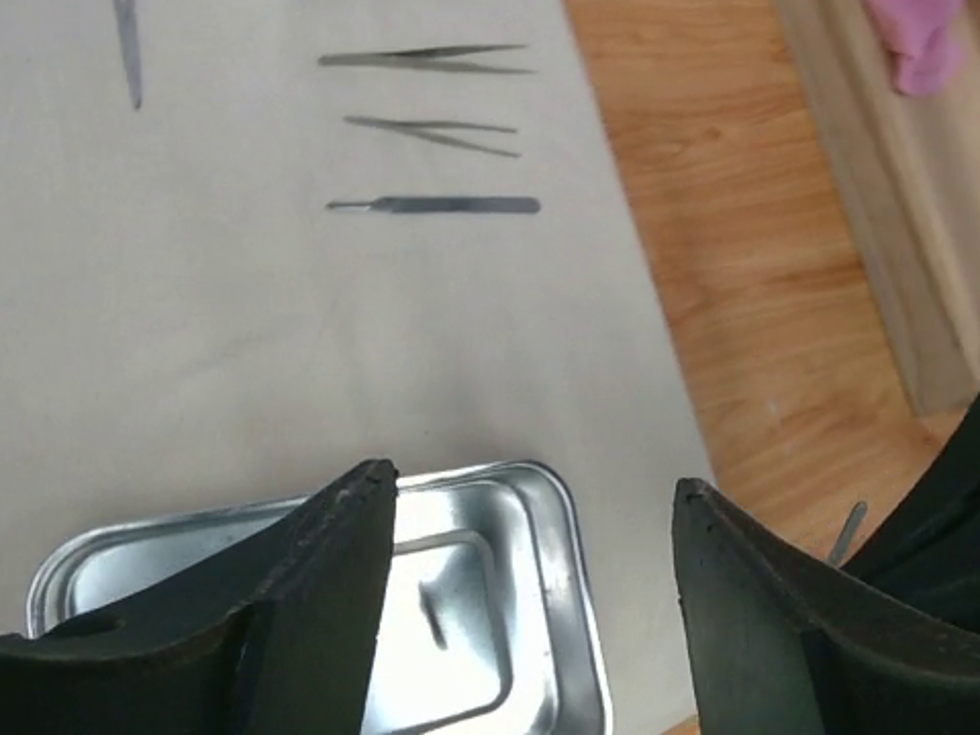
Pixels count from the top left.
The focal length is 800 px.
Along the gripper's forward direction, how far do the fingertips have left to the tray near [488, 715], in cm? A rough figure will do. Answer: 5 centimetres.
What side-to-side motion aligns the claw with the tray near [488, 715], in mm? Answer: Left 24 millimetres.
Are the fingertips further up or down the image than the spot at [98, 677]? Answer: Up.
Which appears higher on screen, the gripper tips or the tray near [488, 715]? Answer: The gripper tips.
